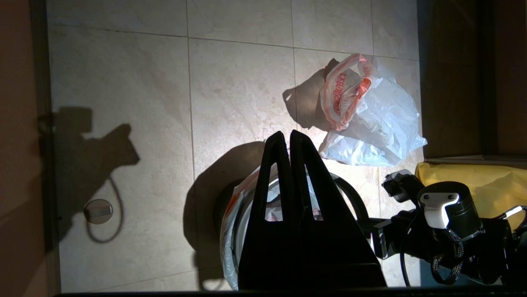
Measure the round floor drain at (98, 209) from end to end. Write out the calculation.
Actual size ~ 6.0 cm
Endpoints: (98, 199), (98, 224)
Size in pixels = 224 - 199 = 25 px
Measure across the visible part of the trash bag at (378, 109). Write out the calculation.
Actual size ~ 26.3 cm
Endpoints: (323, 110), (416, 109)
Size in pixels = sqrt((416 - 323)**2 + (110 - 109)**2) = 93 px
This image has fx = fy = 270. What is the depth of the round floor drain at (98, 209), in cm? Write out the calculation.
Depth = focal length * actual size / size in pixels = 270 * 6.0 / 25 = 64.8 cm
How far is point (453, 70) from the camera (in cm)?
103.5
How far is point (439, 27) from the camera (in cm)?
102.3
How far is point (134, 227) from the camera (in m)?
0.666
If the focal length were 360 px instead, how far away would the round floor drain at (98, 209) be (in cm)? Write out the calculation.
Depth = focal length * actual size / size in pixels = 360 * 6.0 / 25 = 86.4 cm
